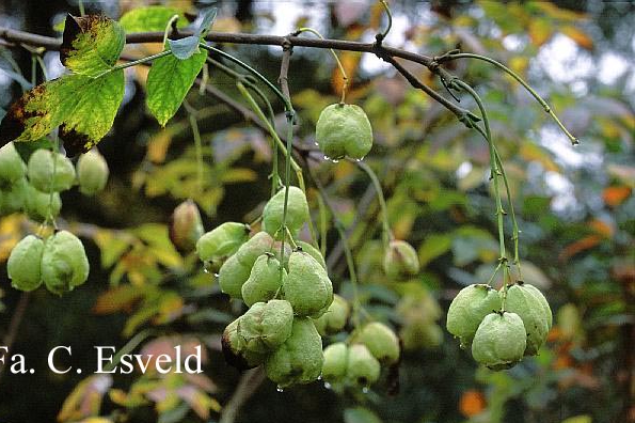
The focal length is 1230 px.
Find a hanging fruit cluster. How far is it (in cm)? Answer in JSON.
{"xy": [288, 300], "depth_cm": 59.6}
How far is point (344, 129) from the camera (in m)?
0.659
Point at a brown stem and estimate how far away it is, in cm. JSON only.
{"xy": [245, 41], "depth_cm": 65.2}
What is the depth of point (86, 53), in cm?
58.5
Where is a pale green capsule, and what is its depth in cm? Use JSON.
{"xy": [528, 315], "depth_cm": 62.8}
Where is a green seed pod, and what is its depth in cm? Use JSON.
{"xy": [297, 356], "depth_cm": 59.3}
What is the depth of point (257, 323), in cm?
58.3
